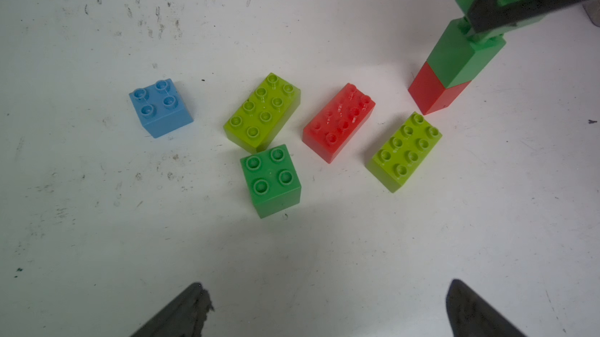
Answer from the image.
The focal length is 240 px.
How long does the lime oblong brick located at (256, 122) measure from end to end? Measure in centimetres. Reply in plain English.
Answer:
The length of the lime oblong brick located at (256, 122) is about 6.5 cm.
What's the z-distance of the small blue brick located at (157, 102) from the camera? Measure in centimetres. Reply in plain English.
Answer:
The range from the camera to the small blue brick located at (157, 102) is 18.7 cm.
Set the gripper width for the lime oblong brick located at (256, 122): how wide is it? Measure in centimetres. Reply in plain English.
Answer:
In reality, the lime oblong brick located at (256, 122) is 3.4 cm wide.
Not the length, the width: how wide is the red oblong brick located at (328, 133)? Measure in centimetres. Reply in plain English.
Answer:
For the red oblong brick located at (328, 133), the width is 3.2 cm.
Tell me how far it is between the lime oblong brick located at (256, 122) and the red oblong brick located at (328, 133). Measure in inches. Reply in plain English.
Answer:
As the crow flies, the lime oblong brick located at (256, 122) to the red oblong brick located at (328, 133) is 2.3 in.
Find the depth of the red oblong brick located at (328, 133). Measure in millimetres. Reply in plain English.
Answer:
The distance between the lens and the red oblong brick located at (328, 133) is 197 mm.
